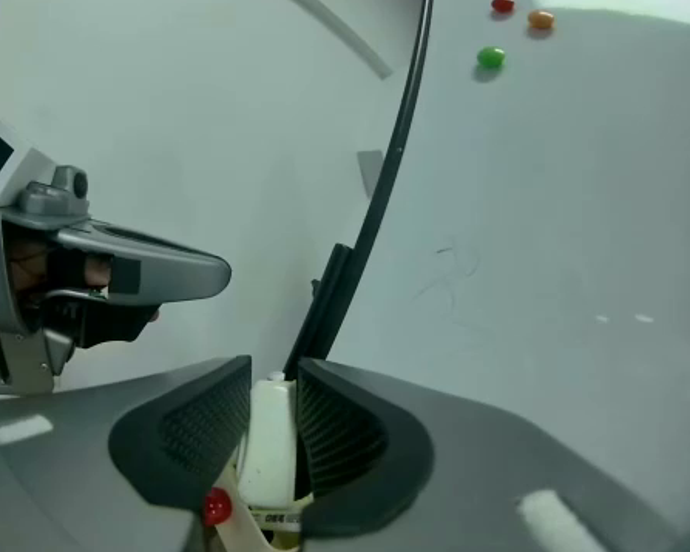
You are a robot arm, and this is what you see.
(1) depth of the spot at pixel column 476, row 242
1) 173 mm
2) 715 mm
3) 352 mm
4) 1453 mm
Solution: 1) 173 mm
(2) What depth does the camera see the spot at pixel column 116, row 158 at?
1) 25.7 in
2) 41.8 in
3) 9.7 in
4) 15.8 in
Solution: 4) 15.8 in
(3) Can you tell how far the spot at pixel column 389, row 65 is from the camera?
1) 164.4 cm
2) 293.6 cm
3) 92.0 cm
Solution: 3) 92.0 cm
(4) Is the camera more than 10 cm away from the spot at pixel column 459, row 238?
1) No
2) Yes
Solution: 2) Yes
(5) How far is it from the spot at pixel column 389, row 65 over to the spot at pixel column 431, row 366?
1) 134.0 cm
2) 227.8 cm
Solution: 1) 134.0 cm
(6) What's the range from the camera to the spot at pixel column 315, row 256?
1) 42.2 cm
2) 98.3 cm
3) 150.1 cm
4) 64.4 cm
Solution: 2) 98.3 cm
